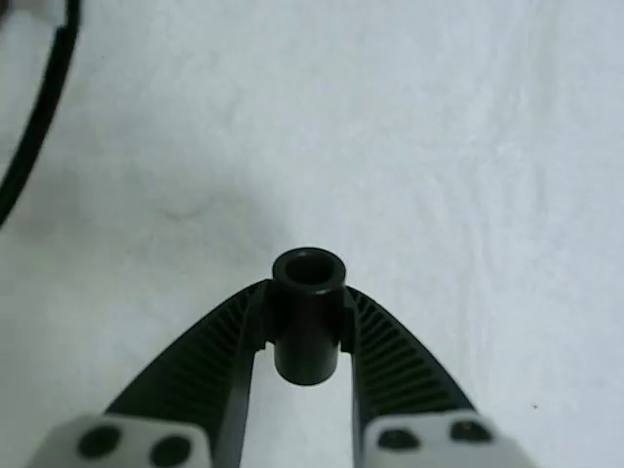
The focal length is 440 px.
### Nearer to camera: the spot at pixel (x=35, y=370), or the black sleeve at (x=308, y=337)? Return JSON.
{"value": "black sleeve at (x=308, y=337)"}

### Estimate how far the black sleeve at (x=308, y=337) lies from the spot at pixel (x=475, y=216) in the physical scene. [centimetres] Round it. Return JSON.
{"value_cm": 8}

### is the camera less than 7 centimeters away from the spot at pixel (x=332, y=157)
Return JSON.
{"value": false}

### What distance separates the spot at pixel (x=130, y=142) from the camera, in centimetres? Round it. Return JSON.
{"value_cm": 16}

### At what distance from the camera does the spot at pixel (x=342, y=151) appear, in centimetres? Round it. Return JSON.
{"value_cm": 16}

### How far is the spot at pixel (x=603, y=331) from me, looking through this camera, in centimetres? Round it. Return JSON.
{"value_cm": 16}

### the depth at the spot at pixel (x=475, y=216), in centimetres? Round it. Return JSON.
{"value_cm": 16}

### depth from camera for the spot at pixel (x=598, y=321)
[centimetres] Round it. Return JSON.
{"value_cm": 16}

